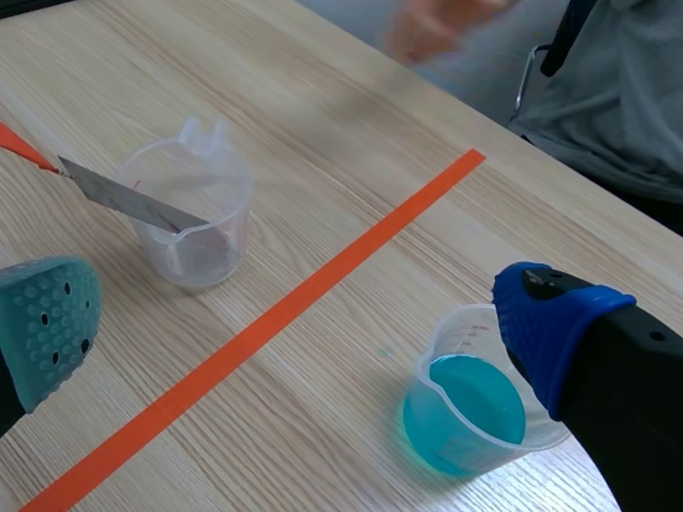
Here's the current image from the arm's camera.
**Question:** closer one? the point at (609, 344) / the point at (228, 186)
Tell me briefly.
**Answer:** The point at (609, 344).

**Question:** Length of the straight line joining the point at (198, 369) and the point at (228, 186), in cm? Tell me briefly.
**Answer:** Roughly 14.4cm in a straight line.

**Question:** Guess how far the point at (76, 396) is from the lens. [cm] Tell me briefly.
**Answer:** About 32.2cm from the camera.

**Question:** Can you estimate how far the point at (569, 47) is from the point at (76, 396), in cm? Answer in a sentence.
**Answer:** They're about 89.4cm apart.

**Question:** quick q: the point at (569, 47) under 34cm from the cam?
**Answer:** no

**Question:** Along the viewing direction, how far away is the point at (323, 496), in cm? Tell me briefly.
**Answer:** 30.7cm.

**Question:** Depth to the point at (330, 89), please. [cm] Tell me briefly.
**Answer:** 56.2cm.

